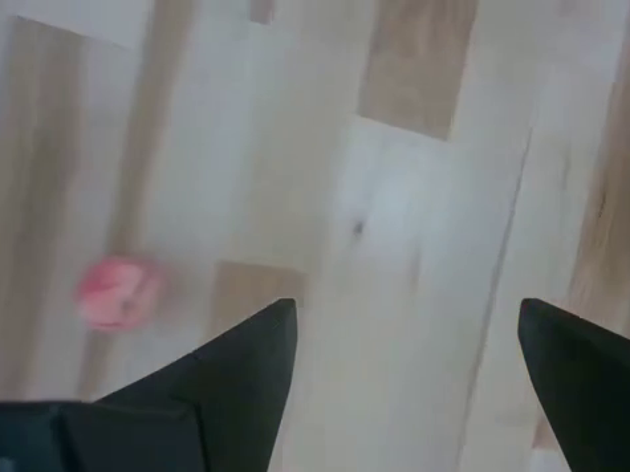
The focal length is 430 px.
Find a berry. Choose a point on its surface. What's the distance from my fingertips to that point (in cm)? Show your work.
Where the fingertips would meet: at (411, 315), depth: about 10.9 cm
Berry: at (116, 292), depth: about 14.9 cm
Forward = object depth - fingertip depth = 14.9 - 10.9 = 4.0 cm
Right of the fingertips: about -9.8 cm
Down from the fingertips: about -0.1 cm
Distance = sqrt(forward^2 + right^2 + down^2) = sqrt(4.0^2 + (-9.8)^2 + (-0.1)^2) = 10.6 cm
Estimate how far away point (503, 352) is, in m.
0.223
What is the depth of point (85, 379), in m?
0.170
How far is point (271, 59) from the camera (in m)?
0.180
